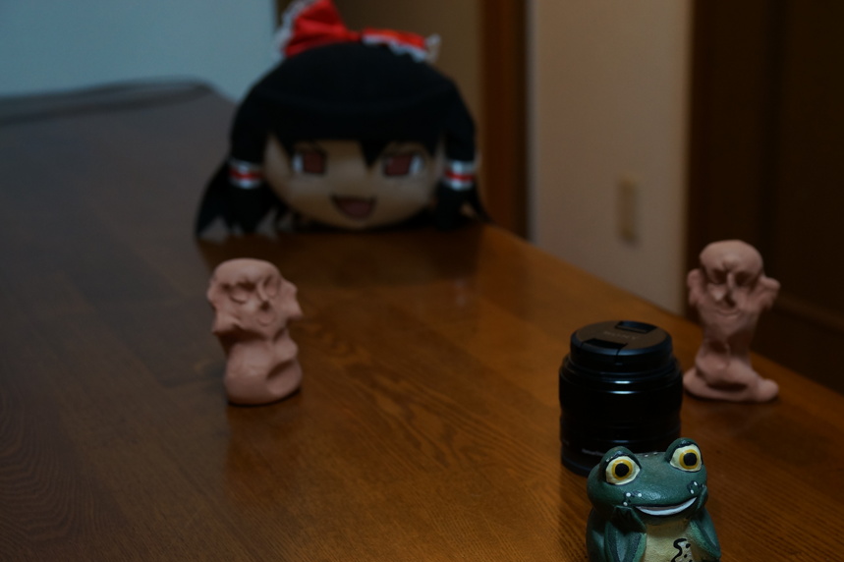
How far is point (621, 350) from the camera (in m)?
0.72
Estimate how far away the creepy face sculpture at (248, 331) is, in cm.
82.6
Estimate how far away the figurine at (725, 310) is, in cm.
82.0
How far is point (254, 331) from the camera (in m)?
0.81
